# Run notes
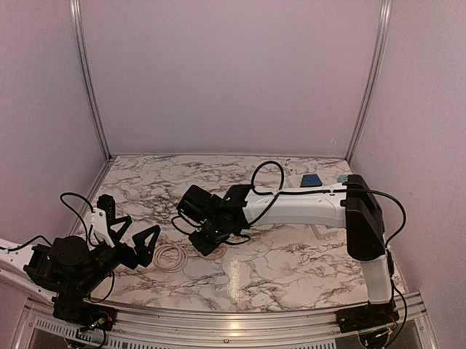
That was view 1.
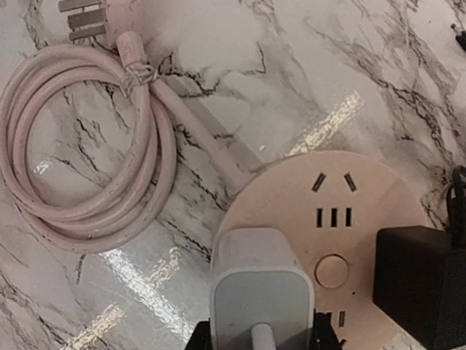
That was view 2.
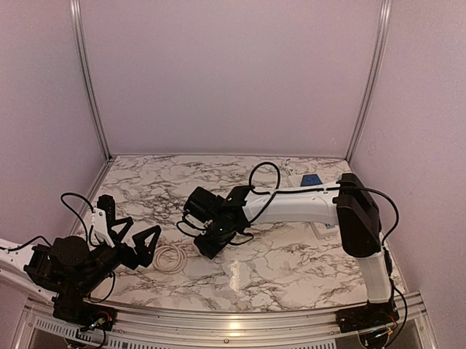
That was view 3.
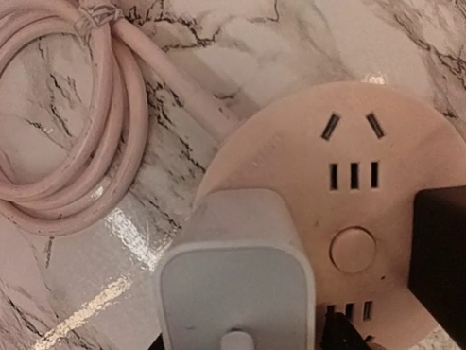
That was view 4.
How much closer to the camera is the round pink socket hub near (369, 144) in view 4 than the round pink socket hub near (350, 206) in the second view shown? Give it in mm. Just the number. 36
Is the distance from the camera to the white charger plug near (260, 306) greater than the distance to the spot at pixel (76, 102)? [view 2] no
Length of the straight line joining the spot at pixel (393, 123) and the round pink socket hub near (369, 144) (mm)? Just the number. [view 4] 10
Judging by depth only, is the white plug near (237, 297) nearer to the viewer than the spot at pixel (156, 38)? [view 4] yes
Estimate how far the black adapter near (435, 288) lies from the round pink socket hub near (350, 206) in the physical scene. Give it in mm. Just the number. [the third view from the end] 50
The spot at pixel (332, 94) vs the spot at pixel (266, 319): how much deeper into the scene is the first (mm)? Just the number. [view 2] 76
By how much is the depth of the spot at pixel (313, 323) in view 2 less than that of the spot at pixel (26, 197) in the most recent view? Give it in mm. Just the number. 41
